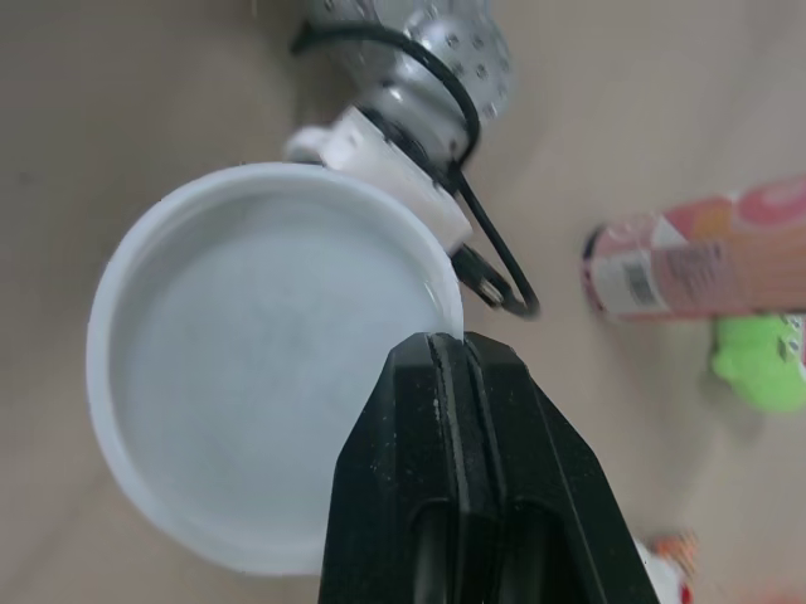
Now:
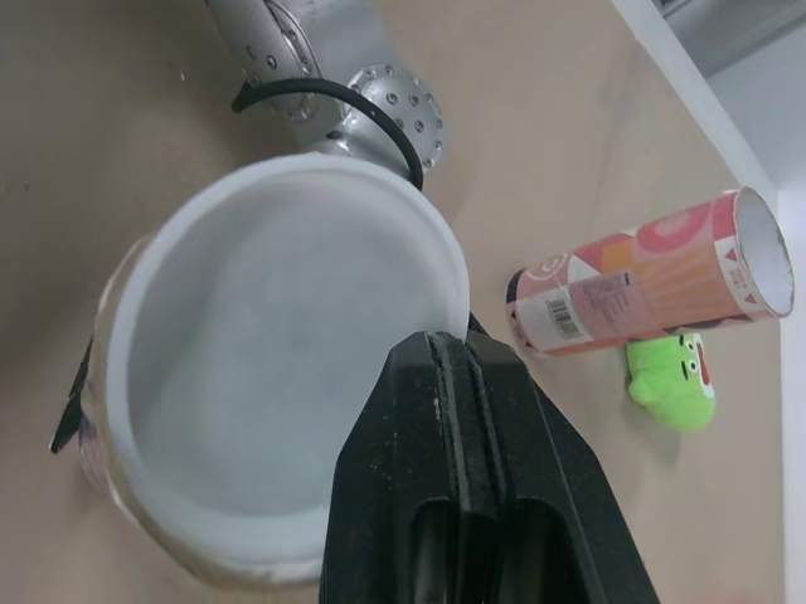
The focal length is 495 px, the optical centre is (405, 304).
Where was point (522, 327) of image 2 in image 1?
[594, 289]
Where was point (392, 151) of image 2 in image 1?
[447, 100]
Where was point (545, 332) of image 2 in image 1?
[620, 297]
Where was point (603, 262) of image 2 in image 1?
[694, 229]
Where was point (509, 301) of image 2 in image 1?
[585, 258]
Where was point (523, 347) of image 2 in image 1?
[593, 310]
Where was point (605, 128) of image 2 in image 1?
[737, 54]
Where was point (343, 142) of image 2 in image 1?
[395, 90]
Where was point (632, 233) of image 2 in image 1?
[734, 198]
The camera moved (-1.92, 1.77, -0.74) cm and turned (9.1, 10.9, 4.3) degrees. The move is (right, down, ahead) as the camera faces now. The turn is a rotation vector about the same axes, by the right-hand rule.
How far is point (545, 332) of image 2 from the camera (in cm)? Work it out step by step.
In image 1: (620, 297)
Lens distortion: small
Corrected for the turn = (620, 297) rotated by (-9.1, -10.9, -4.3) degrees = (518, 362)
Parallax in y = 362 - 332 = 30 px
Pixels from centre = 362 - 304 = 58 px
Depth = (focal length * move down - pixels from centre * move ahead) / parallax = (495 * 1.77 - 58 * (-0.74)) / 30 = (876.15 - (-42.92)) / 30 = 919.07 / 30 = 30.6 cm
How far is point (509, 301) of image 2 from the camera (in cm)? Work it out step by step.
In image 1: (585, 258)
Lens distortion: small
Corrected for the turn = (585, 258) rotated by (-9.1, -10.9, -4.3) degrees = (483, 328)
Parallax in y = 328 - 301 = 27 px
Pixels from centre = 328 - 304 = 24 px
Depth = (focal length * move down - pixels from centre * move ahead) / parallax = (495 * 1.77 - 24 * (-0.74)) / 27 = (876.15 - (-17.76)) / 27 = 893.91 / 27 = 33.1 cm
